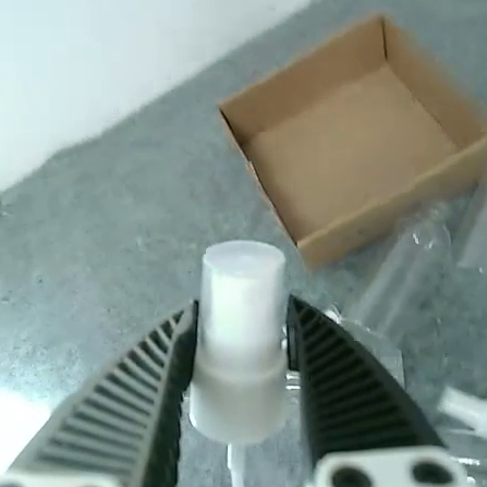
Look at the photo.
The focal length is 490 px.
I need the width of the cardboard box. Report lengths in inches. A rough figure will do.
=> roughly 7 inches
